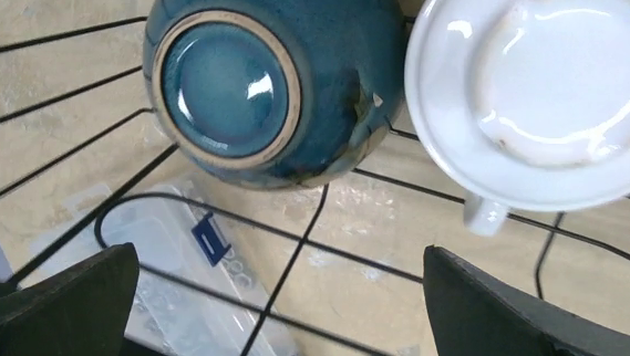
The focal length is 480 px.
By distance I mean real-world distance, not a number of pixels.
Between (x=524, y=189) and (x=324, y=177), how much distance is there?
0.077 m

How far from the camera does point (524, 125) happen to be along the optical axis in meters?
0.167

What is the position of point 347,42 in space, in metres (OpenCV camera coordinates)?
(0.012, -0.049, 0.174)

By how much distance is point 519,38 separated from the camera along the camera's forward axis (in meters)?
0.157

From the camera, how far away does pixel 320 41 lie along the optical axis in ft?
0.553

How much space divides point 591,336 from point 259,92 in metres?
0.125

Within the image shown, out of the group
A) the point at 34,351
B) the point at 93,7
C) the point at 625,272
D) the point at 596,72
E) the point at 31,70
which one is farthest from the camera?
the point at 31,70

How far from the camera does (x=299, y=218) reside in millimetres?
303

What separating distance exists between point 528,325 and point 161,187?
25.6cm

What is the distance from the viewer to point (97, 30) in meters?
0.286

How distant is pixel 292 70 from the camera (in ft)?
0.540

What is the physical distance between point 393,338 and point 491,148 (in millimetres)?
190

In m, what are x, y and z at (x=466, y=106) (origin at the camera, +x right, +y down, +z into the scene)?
(0.054, -0.026, 0.172)

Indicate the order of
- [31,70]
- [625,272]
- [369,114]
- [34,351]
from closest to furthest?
[34,351], [369,114], [625,272], [31,70]

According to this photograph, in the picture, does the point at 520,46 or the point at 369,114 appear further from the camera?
the point at 369,114

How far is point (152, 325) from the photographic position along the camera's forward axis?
1.112ft

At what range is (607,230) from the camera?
0.828 feet

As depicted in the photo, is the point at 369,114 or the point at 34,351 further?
the point at 369,114

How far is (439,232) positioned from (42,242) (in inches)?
12.38

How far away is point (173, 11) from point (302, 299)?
0.712 ft

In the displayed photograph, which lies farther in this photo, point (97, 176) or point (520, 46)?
point (97, 176)

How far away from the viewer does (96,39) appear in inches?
11.37

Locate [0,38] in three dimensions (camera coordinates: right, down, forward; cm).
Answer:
(-21.0, -9.3, 30.9)
